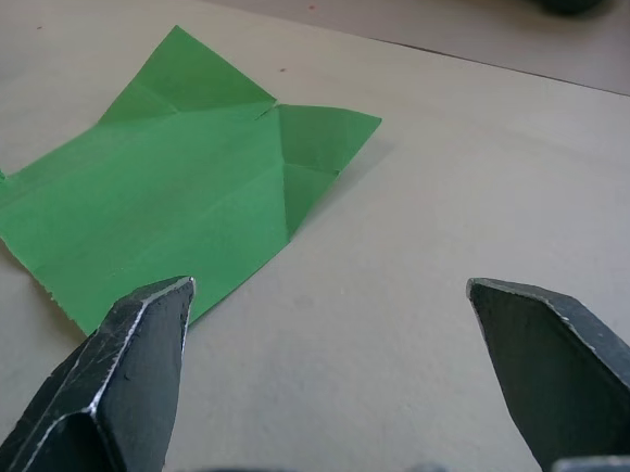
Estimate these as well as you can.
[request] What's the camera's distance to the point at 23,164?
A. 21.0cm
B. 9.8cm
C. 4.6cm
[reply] A
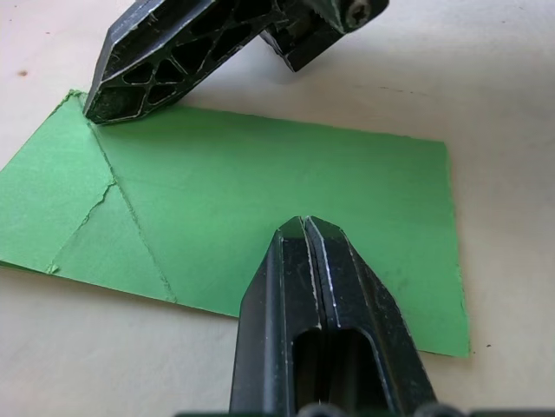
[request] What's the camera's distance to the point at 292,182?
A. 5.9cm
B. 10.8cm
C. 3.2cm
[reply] B
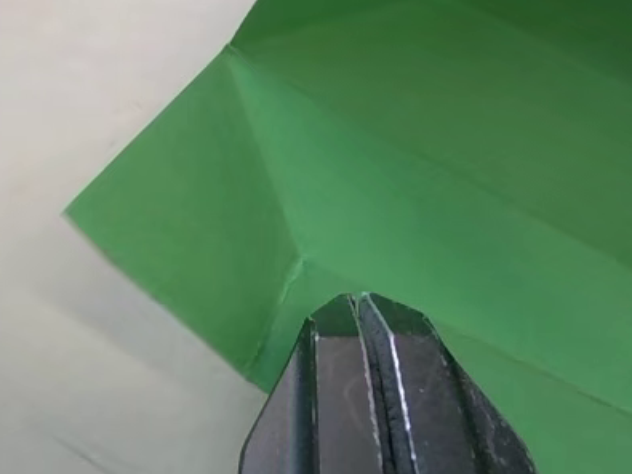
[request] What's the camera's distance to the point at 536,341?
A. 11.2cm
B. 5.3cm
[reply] A
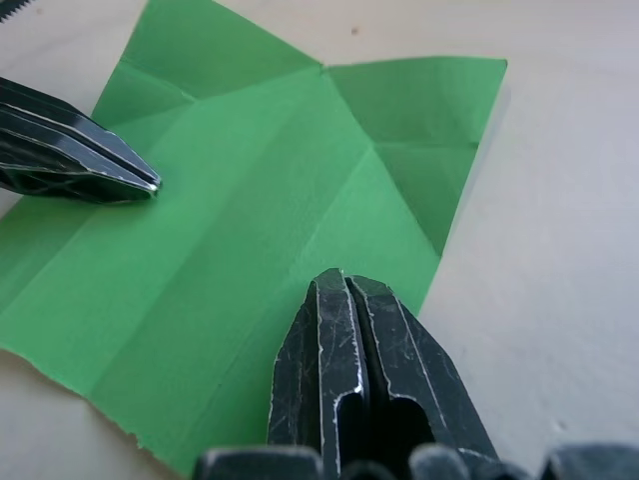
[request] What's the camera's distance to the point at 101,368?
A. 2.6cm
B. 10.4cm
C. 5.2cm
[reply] B
